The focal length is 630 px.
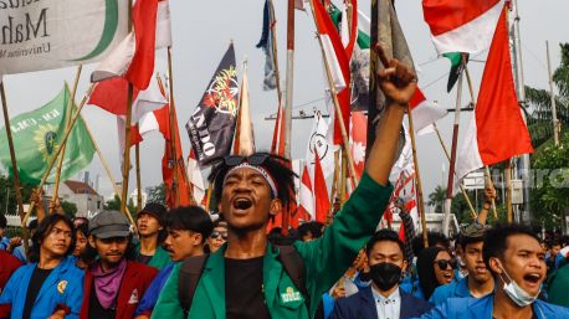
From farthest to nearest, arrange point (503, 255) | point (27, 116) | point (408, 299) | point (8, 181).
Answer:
point (8, 181), point (27, 116), point (408, 299), point (503, 255)

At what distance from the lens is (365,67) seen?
882 centimetres

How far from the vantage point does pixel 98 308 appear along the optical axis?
4.36 m

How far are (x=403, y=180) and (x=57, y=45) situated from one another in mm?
8162

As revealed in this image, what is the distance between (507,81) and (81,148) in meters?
6.35

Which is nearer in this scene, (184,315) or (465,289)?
(184,315)

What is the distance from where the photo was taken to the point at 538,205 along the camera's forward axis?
1043 inches

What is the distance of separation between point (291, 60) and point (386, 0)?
472 cm

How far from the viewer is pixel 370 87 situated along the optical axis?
3.04 m

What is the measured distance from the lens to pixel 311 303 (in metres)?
2.38

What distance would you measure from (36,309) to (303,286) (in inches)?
106

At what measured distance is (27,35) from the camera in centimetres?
570

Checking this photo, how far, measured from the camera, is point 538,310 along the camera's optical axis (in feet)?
9.36

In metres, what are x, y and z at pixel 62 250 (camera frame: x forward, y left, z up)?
(4.57, 1.64, -0.67)

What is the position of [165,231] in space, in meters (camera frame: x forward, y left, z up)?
(5.18, 0.99, -0.60)

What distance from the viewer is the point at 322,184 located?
489 inches

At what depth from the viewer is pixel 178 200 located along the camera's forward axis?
9485 millimetres

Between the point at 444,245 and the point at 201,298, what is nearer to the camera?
the point at 201,298

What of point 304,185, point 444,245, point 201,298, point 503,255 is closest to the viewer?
point 201,298

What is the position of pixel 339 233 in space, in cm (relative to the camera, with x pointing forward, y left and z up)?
(227, -20, -27)

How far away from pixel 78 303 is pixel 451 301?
266cm

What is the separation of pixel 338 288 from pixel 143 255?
1803mm

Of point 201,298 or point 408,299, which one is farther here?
point 408,299
